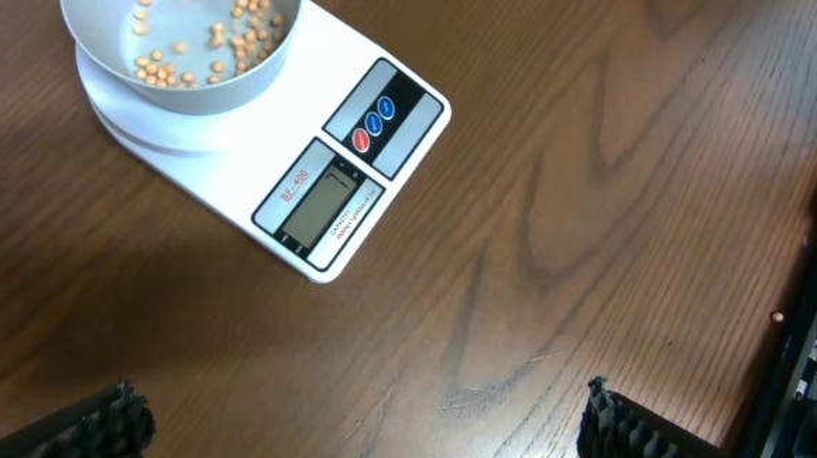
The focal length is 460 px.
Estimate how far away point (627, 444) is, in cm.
8.3
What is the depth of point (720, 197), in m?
0.34
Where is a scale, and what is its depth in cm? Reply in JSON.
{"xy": [298, 162], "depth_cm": 28.0}
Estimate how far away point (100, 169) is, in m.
0.29
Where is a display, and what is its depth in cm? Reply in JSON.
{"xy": [306, 223], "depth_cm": 27.6}
